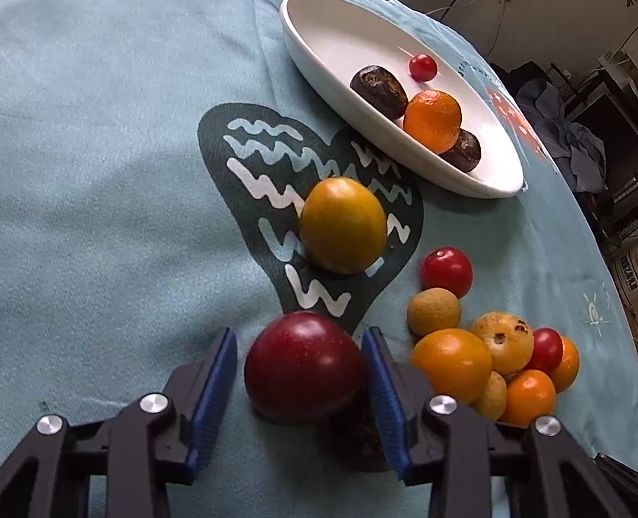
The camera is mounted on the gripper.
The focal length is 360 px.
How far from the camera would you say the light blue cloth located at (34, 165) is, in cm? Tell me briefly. Around 10.6 cm.
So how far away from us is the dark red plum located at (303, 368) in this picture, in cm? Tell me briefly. Estimated at 10.1 cm.
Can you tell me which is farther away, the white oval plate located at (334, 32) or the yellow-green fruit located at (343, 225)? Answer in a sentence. The white oval plate sits farther back.
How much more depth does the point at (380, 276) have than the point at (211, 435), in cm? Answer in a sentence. The point at (380, 276) is 9.6 cm farther back.
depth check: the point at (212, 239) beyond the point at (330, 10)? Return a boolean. False
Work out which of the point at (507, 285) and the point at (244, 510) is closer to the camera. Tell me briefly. The point at (244, 510).
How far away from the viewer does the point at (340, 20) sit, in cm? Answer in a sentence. That's 29.8 cm.
